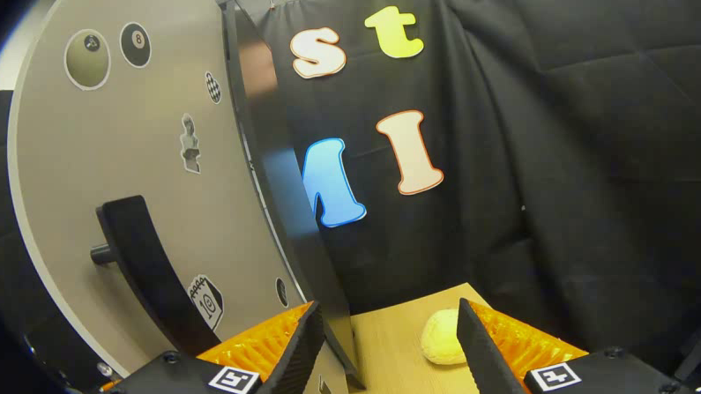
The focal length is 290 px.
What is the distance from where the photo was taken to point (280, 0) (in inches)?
34.49

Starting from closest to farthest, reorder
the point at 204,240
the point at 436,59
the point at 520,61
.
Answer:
the point at 204,240
the point at 520,61
the point at 436,59

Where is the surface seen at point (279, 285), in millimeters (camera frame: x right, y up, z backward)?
(-96, -130, -347)

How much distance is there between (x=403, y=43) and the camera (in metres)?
0.927

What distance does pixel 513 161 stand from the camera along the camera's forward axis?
81.9 centimetres

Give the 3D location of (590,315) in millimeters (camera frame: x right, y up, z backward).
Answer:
(734, -439, -573)

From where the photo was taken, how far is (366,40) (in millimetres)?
918

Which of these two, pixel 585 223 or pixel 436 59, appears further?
pixel 436 59

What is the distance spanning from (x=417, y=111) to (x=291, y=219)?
0.681 meters

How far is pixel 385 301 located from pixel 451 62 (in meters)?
1.030

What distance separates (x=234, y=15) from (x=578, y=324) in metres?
1.264

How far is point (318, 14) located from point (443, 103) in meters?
0.642

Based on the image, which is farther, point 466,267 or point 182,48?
point 466,267

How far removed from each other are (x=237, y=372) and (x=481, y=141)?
994 millimetres

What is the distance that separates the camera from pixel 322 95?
89.9 centimetres

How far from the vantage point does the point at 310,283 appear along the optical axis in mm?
439

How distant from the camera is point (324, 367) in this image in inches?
14.56

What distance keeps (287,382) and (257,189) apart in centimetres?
33.1

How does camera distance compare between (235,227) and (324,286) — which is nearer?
(235,227)

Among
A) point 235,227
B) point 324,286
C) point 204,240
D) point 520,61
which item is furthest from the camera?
point 520,61

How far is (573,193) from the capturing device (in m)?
0.631

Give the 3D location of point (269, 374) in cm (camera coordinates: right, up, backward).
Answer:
(-3.2, -7.3, -8.1)

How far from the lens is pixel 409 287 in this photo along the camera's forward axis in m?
0.945
